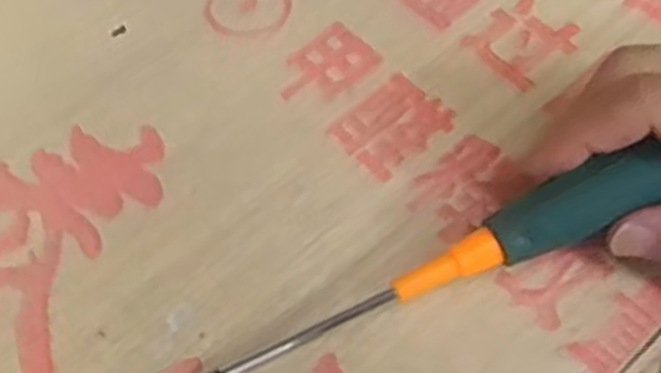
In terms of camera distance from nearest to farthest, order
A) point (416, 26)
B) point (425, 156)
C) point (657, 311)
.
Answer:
point (657, 311) → point (425, 156) → point (416, 26)

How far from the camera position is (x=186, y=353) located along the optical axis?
290 mm

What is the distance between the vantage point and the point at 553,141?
28.1 cm

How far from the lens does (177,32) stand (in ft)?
1.168

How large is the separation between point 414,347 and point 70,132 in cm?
15.3

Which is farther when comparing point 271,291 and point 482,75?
point 482,75

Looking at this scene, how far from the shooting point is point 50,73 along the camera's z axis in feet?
1.140

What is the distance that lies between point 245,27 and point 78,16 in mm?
72

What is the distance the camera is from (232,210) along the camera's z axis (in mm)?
319

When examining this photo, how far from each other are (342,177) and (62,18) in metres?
0.142

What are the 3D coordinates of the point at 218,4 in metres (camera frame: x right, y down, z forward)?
(-0.048, -0.077, 0.363)

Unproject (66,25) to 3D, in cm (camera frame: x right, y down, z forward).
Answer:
(-11.2, -6.8, 35.9)

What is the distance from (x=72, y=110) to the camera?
13.28 inches

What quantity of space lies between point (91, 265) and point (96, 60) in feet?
0.304

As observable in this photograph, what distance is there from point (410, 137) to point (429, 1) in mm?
70

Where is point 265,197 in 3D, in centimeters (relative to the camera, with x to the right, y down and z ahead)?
(-2.4, 0.4, 32.1)

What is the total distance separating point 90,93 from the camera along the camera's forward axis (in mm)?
341

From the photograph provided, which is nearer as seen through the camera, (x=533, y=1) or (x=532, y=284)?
(x=532, y=284)

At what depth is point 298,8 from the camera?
0.363m

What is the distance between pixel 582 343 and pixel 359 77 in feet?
0.421

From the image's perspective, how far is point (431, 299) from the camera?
0.985ft

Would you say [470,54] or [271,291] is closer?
[271,291]

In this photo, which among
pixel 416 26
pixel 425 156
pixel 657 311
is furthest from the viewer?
pixel 416 26
